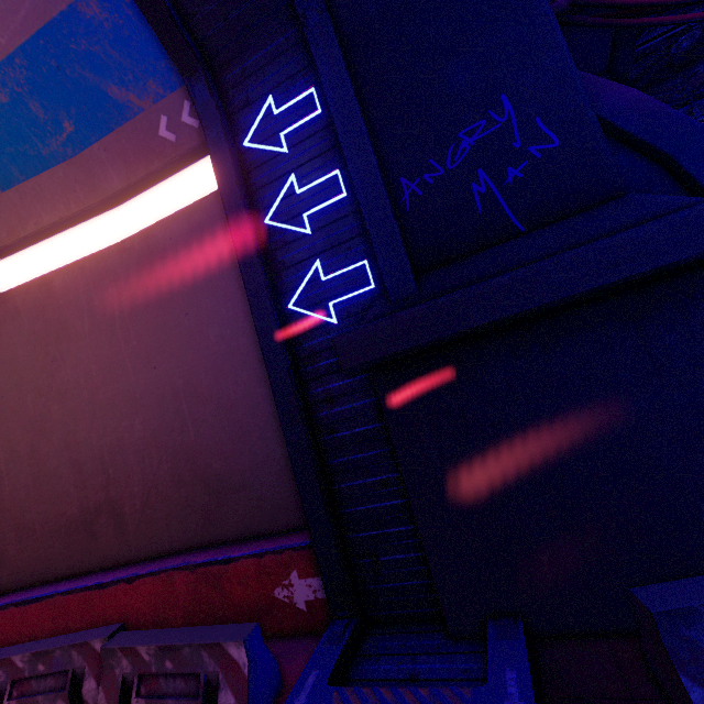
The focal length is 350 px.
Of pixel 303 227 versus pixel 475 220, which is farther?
pixel 303 227

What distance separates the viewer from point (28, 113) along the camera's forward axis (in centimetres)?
654

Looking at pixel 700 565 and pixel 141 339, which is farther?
pixel 141 339

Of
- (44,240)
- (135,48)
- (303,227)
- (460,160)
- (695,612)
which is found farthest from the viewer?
(44,240)

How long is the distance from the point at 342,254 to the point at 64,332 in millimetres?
6509

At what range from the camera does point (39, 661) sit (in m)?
5.27

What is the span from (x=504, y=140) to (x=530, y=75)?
0.82m

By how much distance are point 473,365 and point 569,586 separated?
258 cm

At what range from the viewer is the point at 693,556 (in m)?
3.47

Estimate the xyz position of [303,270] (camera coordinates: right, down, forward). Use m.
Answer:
(-0.75, -1.26, 5.41)

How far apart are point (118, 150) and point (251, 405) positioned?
18.0ft

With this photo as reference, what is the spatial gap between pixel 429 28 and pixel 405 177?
2048 mm

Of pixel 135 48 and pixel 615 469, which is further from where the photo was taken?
pixel 135 48

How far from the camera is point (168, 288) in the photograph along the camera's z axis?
273 inches

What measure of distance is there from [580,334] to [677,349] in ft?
2.79

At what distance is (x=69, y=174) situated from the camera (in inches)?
275

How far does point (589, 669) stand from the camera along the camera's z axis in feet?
11.1

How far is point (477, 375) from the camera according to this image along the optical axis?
4172 mm

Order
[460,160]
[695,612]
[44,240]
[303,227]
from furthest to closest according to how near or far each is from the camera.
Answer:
[44,240] → [303,227] → [460,160] → [695,612]

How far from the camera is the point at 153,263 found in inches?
278

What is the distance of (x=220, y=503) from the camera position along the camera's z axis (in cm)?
644

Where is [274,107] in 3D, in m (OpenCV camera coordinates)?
(-1.23, -3.89, 5.60)

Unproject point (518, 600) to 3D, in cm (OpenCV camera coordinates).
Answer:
(189, 281, 399)
